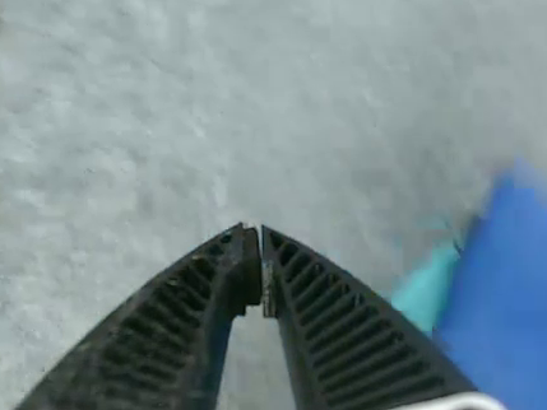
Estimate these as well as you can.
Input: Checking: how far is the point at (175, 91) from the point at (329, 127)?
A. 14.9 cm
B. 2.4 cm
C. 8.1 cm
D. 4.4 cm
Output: C.
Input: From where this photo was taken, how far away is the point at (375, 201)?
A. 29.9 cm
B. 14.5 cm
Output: A.
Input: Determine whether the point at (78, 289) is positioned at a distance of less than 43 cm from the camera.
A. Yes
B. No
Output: A.
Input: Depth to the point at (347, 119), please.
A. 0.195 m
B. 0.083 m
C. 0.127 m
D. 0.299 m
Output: D.
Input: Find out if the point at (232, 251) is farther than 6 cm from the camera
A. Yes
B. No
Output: A.
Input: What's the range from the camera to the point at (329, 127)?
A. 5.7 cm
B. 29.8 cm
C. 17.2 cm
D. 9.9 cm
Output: B.
